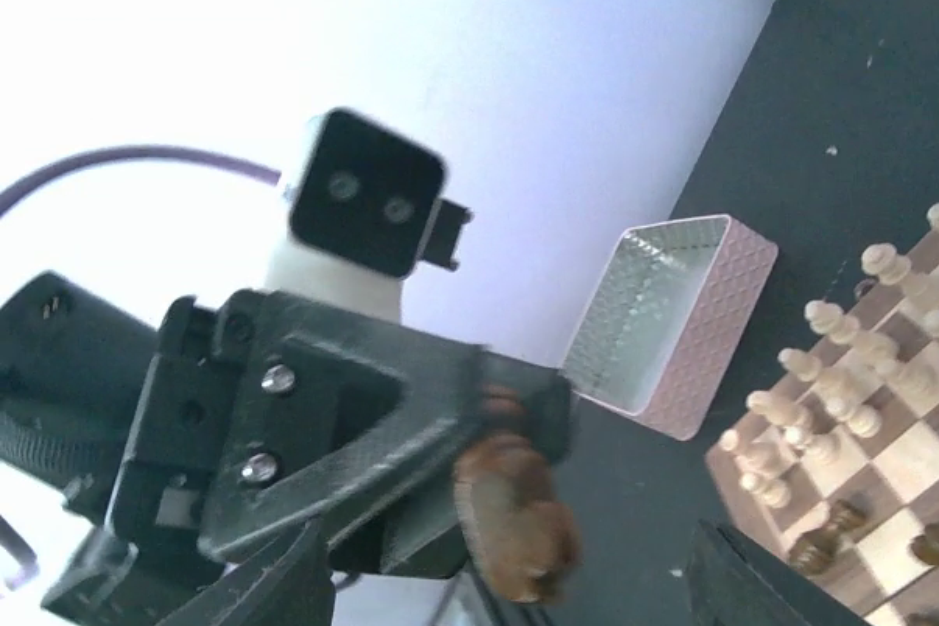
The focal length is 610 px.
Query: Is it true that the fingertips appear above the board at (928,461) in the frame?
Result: no
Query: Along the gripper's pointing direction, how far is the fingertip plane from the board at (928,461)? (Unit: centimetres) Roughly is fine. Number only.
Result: 16
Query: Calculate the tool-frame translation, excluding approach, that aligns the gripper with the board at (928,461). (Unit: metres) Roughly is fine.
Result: right 0.19, then down 0.10
